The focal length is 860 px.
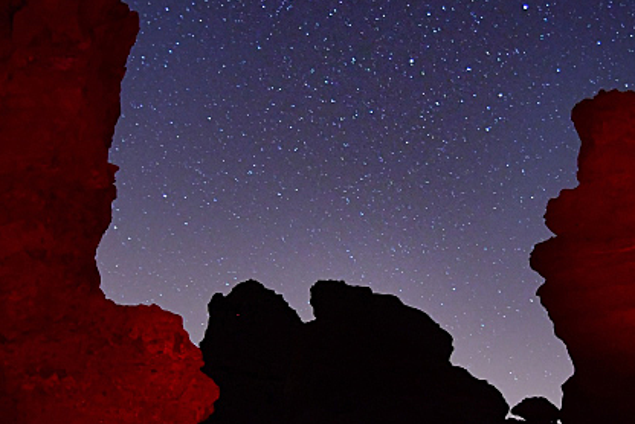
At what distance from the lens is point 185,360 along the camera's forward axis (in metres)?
6.85

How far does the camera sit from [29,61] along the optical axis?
663 cm

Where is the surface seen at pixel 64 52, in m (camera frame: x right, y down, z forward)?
(-1.90, -1.21, 6.75)

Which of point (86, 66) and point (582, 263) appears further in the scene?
point (582, 263)

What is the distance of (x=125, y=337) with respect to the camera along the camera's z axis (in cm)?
664

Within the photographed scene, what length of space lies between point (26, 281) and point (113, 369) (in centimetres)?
90

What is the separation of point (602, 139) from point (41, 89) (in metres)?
13.6

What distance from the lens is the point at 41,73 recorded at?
6.63m

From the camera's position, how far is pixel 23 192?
6.39 metres

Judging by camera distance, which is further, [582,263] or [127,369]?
[582,263]

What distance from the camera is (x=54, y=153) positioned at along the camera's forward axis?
662 centimetres

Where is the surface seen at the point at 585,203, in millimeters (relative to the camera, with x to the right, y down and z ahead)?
(5613, -170, 17472)

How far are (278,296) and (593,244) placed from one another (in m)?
12.9

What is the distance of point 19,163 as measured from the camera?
6.45m

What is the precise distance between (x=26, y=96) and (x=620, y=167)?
13604 millimetres

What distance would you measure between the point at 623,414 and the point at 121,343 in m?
12.0

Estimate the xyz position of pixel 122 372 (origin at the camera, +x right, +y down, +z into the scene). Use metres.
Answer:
(-1.43, 1.21, 6.51)

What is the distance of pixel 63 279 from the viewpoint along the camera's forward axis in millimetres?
6505

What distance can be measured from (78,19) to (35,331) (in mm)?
2464

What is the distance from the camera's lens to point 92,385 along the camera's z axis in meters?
6.31
